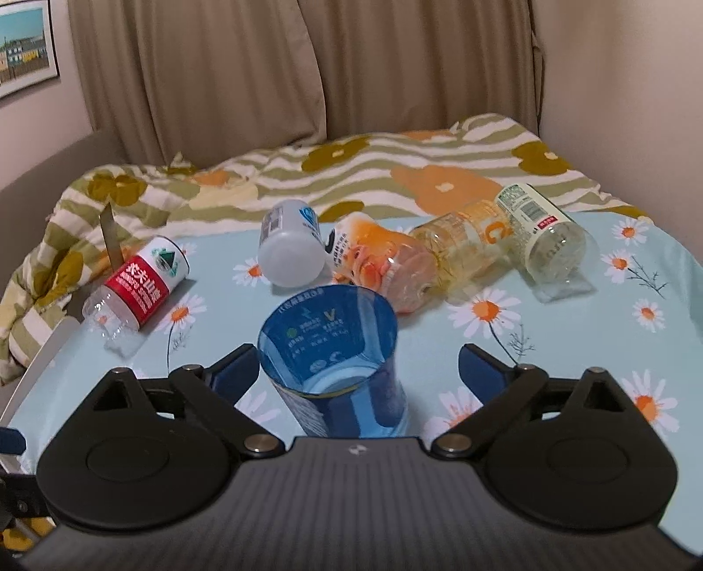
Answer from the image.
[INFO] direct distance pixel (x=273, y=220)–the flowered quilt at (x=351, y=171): 26.0 inches
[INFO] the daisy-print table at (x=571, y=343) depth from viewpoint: 8.0 inches
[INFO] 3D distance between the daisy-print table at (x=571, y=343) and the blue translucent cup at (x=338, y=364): 6.8 inches
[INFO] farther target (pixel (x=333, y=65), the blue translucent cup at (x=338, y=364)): pixel (x=333, y=65)
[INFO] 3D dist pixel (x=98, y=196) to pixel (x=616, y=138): 67.5 inches
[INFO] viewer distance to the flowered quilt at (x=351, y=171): 35.6 inches
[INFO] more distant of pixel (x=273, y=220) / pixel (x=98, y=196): pixel (x=98, y=196)
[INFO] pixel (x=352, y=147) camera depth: 43.4 inches
